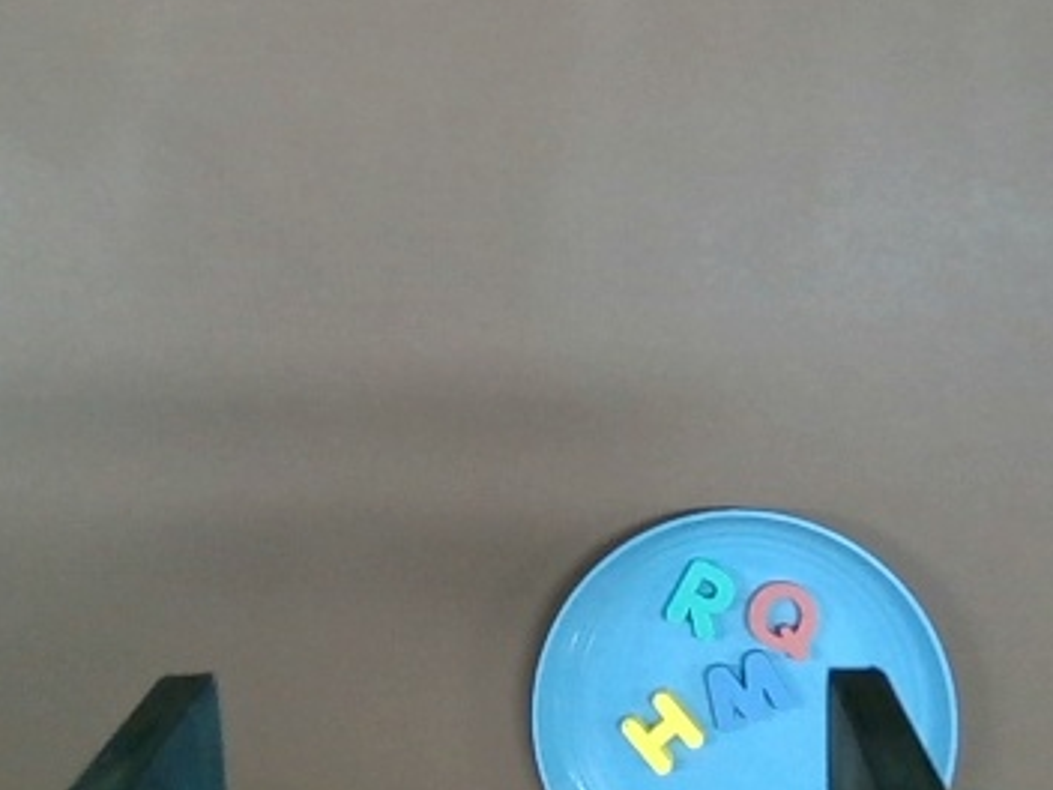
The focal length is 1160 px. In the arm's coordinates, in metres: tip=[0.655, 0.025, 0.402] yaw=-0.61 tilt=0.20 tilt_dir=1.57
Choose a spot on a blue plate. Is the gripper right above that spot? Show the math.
Blue plate: pixel (698, 641)
Going straight down, the gripper lands at: (667, 431)
Error right in the picture ≈ 0.013 m
Error up in the picture ≈ -0.101 m
Picture right, in the arm's axes = (cos(yaw), sin(yaw)) = (cos(-0.61), sin(-0.61)) = (0.820, -0.573)
Picture up, in the arm's axes = (-sin(yaw), cos(yaw)) = (0.573, 0.820)
Move = error right × picture right + error up × picture up = 0.013 × (0.820, -0.573) + (-0.101) × (0.573, 0.820) = (-0.047, -0.090) m
Goal = tip + move = (0.655, 0.025) + (-0.047, -0.090) = (0.608, -0.065) m
Distance to move = √((-0.047)² + (-0.090)²) = 0.102 m
Lined up (within 0.02 m)? 0.102 ≥ 0.02, so no
